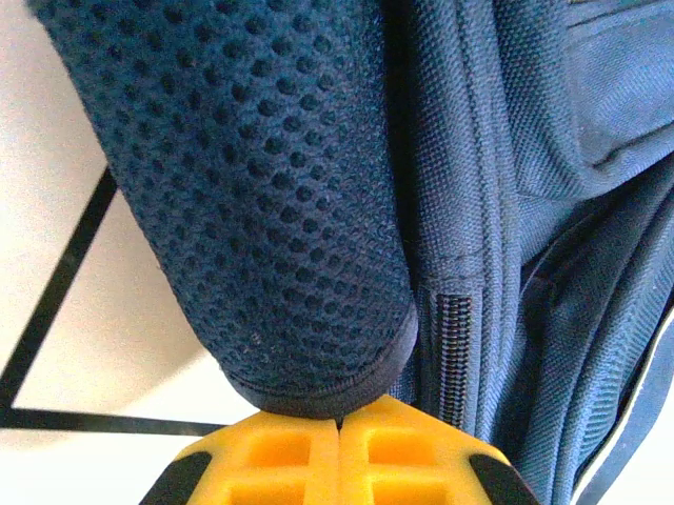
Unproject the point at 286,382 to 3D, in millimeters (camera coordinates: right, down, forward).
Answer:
(-8, 22, 71)

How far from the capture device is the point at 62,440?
3.32 inches

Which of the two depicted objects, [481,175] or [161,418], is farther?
[161,418]

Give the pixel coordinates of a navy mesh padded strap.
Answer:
(263, 200)

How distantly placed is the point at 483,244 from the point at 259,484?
0.184 feet

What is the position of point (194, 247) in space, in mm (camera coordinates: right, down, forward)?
(-21, -1, 61)

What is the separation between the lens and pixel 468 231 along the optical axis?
0.256 ft

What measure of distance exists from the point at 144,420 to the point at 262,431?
0.137 ft

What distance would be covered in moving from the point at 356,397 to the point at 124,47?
0.06 metres

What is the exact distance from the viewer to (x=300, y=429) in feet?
0.24

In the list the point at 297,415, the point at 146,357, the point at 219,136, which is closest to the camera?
the point at 219,136

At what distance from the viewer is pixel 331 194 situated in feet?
0.20

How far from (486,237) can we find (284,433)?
5.1cm

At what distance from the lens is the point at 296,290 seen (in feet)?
0.21

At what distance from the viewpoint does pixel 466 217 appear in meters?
0.08

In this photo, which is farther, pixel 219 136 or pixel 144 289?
pixel 144 289

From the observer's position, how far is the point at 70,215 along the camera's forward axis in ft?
0.26

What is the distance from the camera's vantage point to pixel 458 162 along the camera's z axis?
74 mm
